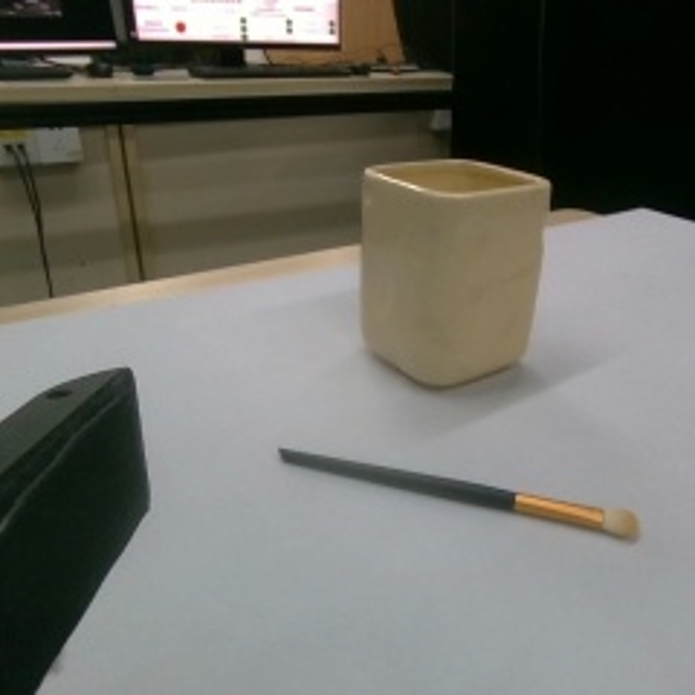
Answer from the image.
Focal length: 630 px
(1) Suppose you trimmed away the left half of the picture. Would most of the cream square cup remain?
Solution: yes
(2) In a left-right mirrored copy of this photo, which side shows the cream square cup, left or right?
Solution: left
